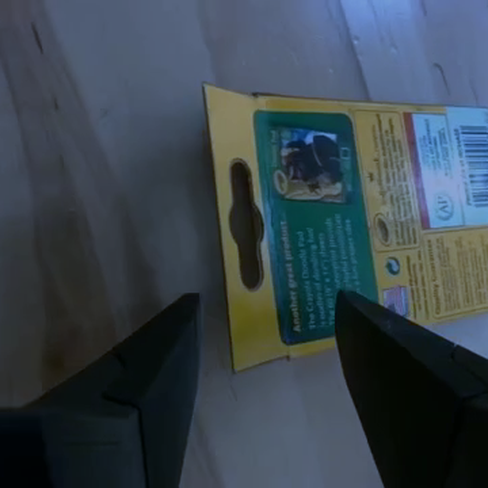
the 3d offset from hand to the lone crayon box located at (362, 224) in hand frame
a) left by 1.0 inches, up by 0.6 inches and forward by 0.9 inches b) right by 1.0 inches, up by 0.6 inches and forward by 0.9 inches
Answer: b) right by 1.0 inches, up by 0.6 inches and forward by 0.9 inches
